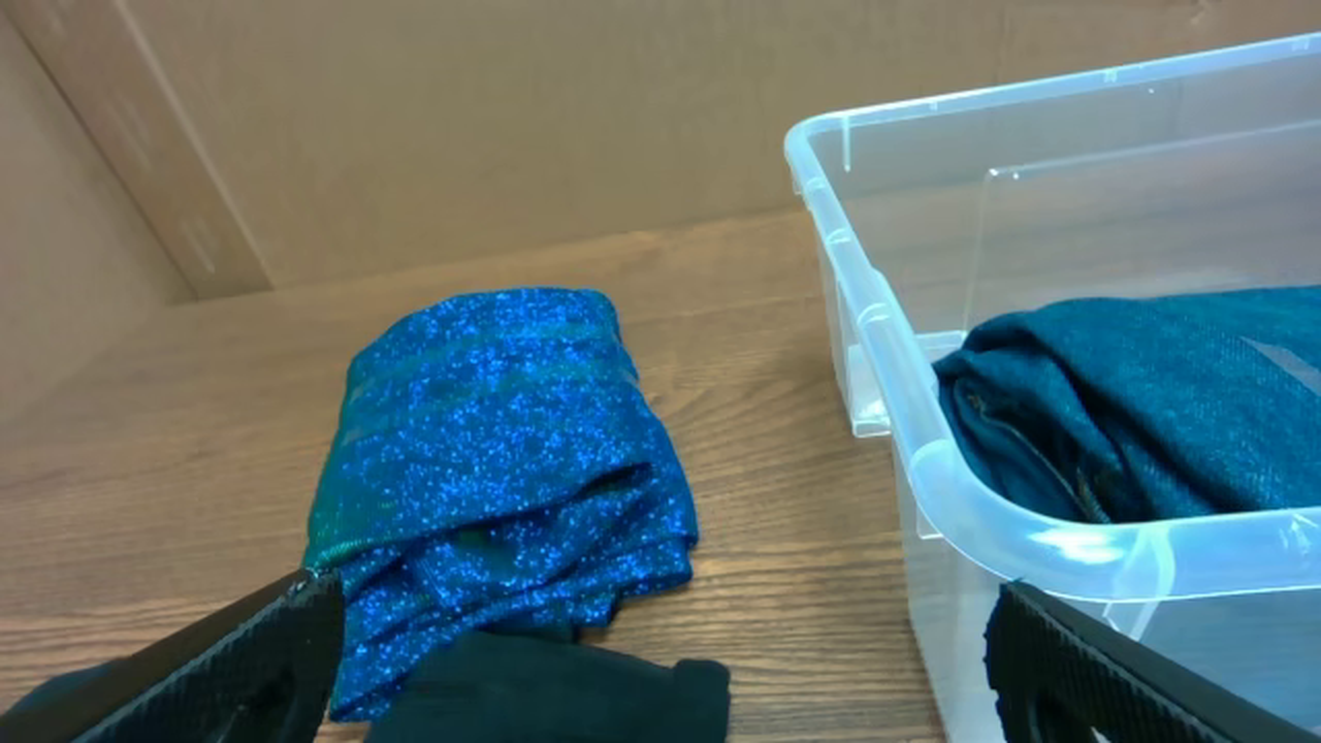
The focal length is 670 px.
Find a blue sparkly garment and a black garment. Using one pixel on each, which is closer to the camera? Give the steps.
Blue sparkly garment: pixel (506, 517), depth: about 26.5 cm
Black garment: pixel (502, 688), depth: about 22.4 cm
Comparison: 22.4 < 26.5
Closer: black garment
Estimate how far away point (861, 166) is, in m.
0.331
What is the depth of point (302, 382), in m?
0.484
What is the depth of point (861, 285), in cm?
19.3
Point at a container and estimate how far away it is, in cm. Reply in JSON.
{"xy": [1117, 182], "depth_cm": 32.9}
